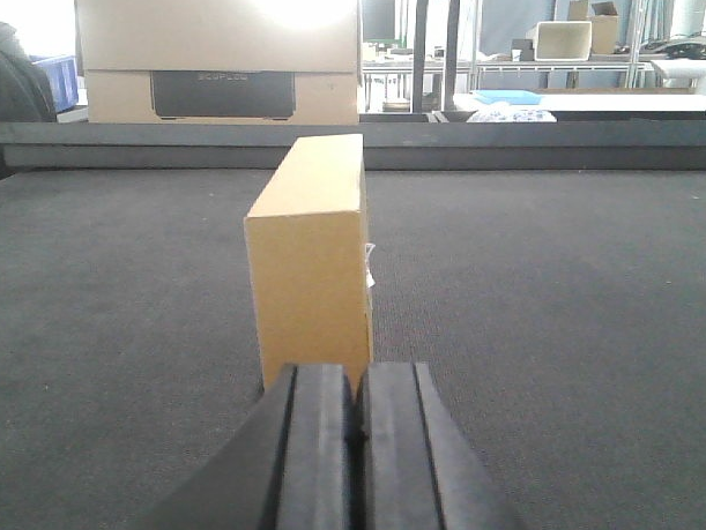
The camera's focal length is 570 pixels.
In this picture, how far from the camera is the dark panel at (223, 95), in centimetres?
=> 97.8
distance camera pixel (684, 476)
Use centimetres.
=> 32.2
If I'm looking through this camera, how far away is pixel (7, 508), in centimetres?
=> 30.3
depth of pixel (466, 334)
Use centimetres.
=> 46.5
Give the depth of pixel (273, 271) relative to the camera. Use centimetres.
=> 29.3
